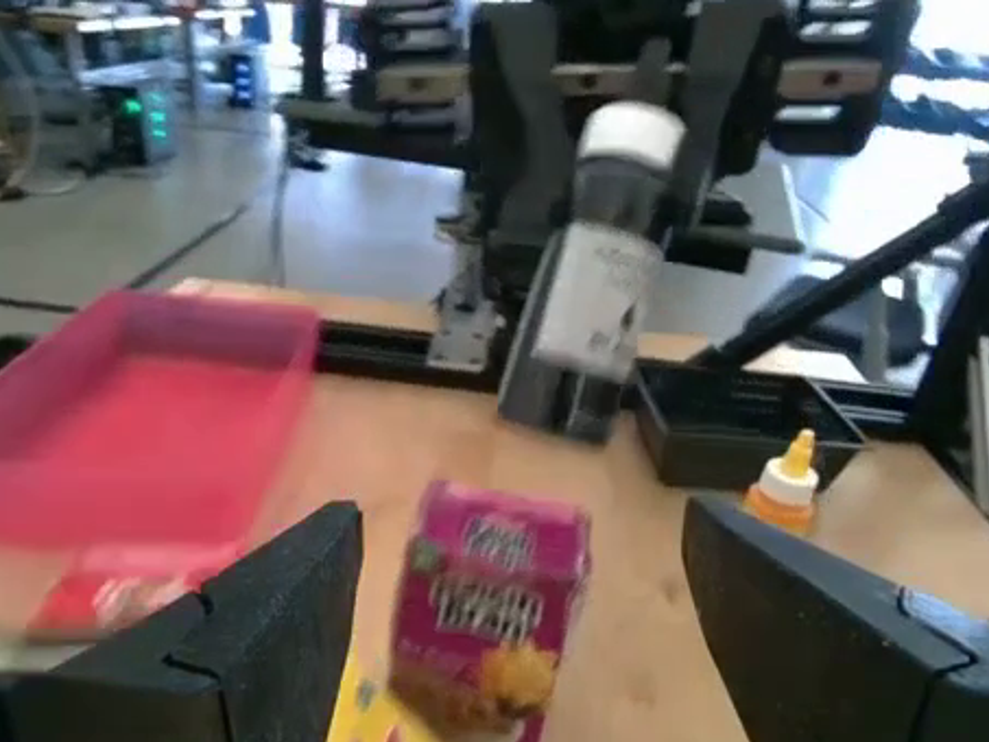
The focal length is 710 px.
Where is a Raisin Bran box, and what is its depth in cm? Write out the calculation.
Pixel: (492, 588)
Endpoints: (397, 591), (566, 637)
Size in pixels = √((566 - 397)² + (637 - 591)²) = 175 px
Physical size ≈ 7.2 cm
Distance = focal length · physical size / size in pixels = 710 · 7.2 / 175 = 29.2 cm
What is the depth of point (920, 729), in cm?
5.9
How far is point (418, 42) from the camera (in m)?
0.26
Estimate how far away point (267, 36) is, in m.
5.18
